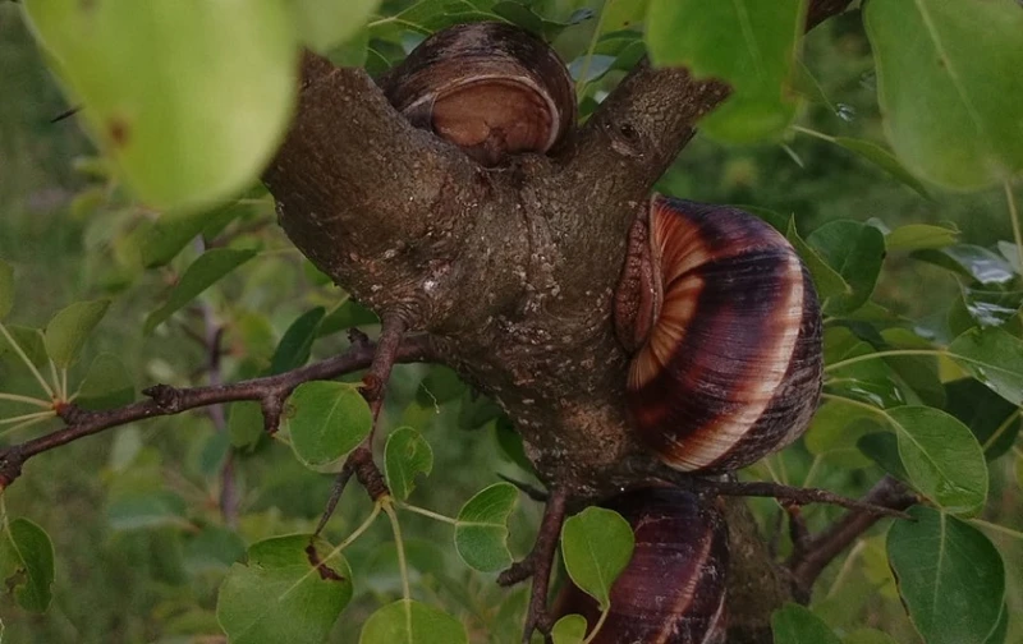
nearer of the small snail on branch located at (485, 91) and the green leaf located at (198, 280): the small snail on branch
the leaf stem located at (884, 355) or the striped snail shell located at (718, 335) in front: the striped snail shell
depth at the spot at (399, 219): 21.7 centimetres
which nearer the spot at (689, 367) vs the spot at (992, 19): the spot at (992, 19)
